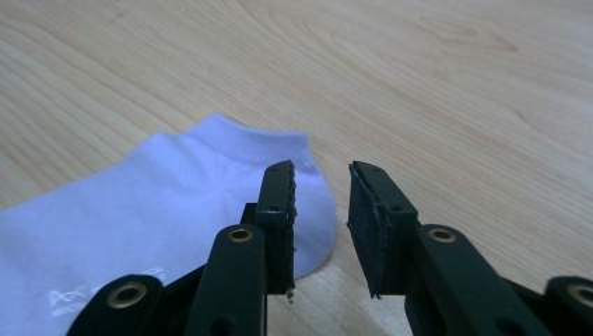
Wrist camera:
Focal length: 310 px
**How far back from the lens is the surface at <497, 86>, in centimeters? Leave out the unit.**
17.0

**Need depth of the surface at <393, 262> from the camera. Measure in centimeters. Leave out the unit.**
7.5

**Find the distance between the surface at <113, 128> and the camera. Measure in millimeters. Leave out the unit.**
170

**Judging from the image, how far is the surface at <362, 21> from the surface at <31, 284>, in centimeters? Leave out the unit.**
22.9

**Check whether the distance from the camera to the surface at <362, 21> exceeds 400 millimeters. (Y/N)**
N

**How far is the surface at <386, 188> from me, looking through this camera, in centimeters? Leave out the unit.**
8.2

